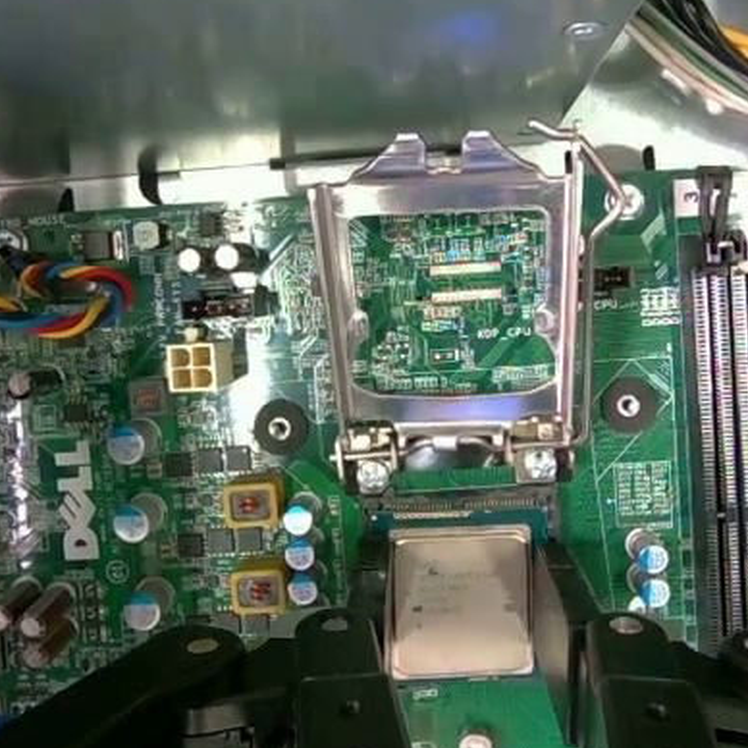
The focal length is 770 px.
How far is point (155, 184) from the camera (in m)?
0.172
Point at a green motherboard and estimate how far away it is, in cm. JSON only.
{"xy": [76, 428], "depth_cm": 16.7}
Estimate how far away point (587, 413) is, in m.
0.164
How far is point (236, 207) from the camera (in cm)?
16.4
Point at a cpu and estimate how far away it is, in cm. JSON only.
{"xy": [459, 602], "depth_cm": 16.0}
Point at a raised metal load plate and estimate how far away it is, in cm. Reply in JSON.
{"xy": [440, 303], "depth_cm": 16.5}
